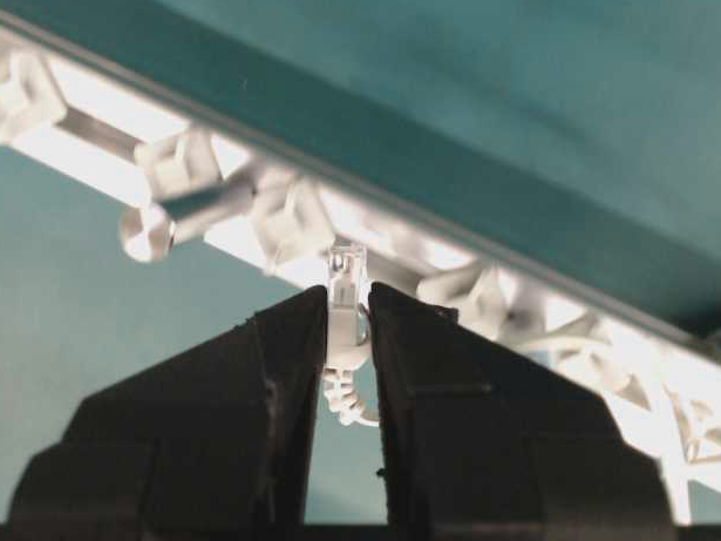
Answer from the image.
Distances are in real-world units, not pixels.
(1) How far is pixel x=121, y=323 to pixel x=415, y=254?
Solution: 110 mm
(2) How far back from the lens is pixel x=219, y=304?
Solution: 243 mm
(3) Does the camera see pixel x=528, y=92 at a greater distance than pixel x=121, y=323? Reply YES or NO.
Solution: NO
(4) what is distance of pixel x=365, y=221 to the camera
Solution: 197 mm
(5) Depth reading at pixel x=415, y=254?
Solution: 197 mm
